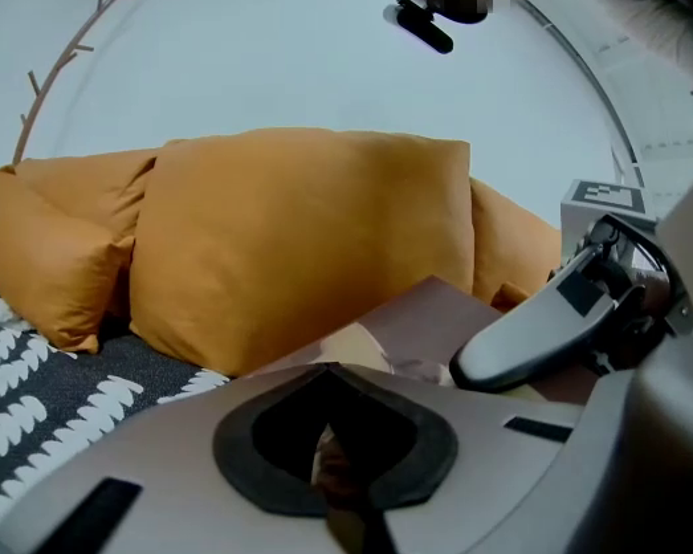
What's the 3D distance the big orange pillow at pixel [300, 244] to the spot at [178, 151]? If it isn't there, say 'skip'. 22.9 cm.
